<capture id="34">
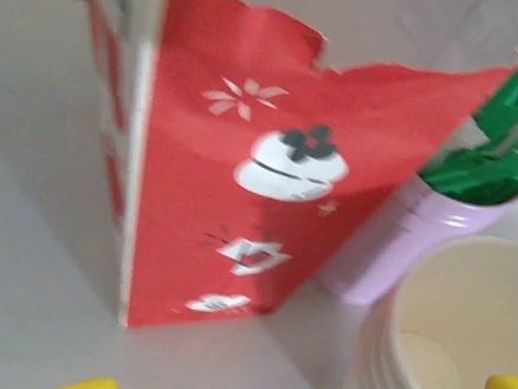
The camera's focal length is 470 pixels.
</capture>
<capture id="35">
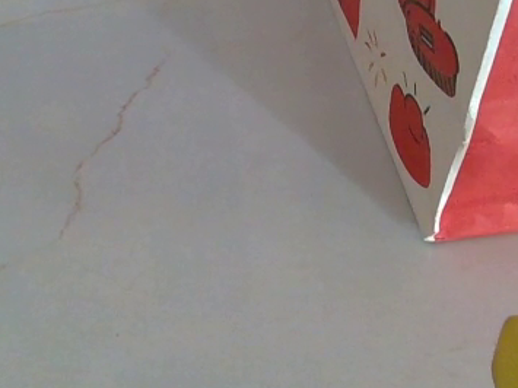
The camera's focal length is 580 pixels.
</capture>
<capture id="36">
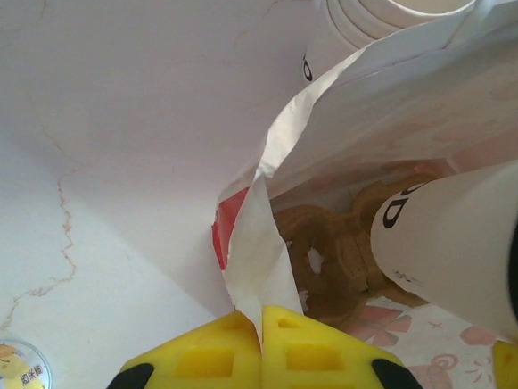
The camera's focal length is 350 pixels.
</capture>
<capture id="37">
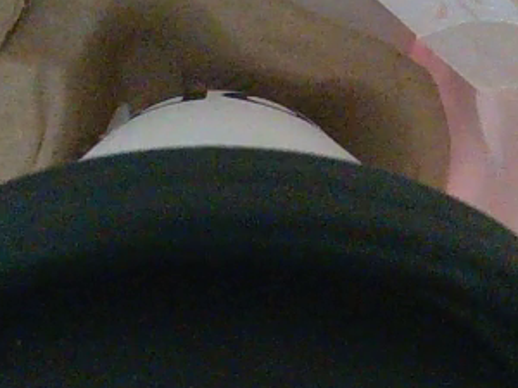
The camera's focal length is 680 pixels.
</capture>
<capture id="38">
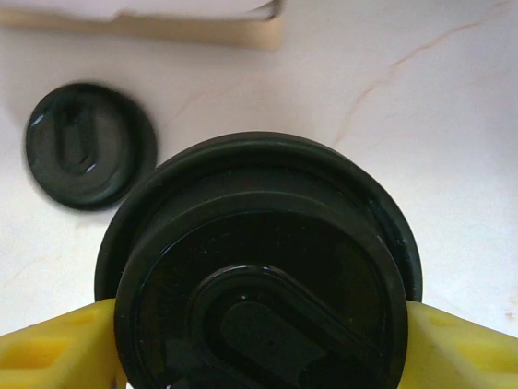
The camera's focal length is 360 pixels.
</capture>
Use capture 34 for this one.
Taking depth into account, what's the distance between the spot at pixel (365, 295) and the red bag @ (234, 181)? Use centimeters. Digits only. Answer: 21.9
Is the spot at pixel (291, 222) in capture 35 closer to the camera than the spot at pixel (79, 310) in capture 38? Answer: no
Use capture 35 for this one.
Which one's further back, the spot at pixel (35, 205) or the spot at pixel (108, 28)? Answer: spot at pixel (108, 28)
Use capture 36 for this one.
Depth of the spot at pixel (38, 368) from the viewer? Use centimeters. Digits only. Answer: 27.0
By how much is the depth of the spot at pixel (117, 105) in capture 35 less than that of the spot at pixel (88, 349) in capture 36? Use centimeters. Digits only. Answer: 5.0
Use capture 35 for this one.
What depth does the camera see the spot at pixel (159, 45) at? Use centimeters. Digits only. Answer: 26.1
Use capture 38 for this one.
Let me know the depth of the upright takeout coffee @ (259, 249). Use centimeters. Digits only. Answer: 8.2
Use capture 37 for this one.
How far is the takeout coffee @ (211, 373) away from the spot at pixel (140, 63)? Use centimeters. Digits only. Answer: 14.4
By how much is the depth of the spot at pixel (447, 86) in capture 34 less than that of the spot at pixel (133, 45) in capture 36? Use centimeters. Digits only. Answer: 18.9
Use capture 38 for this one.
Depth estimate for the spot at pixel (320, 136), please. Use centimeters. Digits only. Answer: 25.1
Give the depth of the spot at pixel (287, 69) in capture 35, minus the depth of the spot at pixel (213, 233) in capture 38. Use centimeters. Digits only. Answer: 16.5
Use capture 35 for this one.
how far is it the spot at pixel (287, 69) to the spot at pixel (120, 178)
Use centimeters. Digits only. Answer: 8.6
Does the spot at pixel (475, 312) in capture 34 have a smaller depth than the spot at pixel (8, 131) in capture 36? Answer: yes
